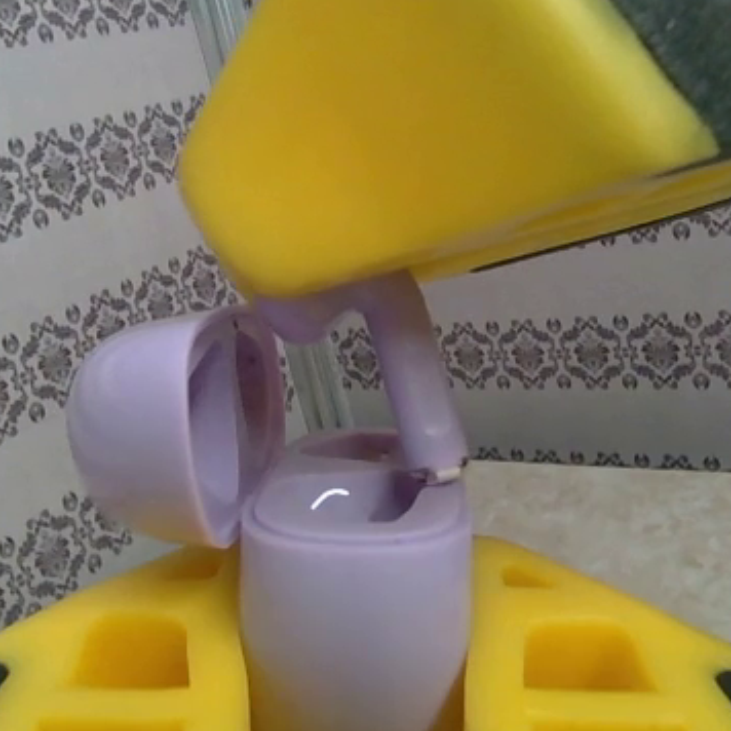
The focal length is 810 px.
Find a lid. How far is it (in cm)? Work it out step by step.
Location: (177, 403)
Edges: (164, 321), (192, 543)
Size in pixels = √((192 - 164)² + (543 - 321)²) = 224 px
Real size ≈ 1.9 cm
Depth = focal length × real size / size in pixels = 810 × 1.9 / 224 = 6.9 cm
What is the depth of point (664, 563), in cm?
53.7
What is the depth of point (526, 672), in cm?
6.8
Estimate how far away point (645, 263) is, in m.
0.666
